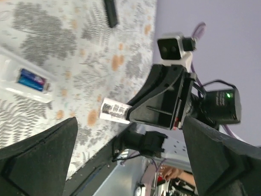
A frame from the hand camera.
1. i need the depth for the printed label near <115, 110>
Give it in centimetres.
21.7 cm.
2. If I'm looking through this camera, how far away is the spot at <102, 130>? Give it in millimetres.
516 mm.
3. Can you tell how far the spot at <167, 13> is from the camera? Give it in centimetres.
80.9 cm.
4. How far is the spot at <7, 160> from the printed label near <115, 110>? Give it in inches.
6.0 in.
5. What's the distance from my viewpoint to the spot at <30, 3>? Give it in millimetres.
261 mm.
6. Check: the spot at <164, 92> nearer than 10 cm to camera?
No.
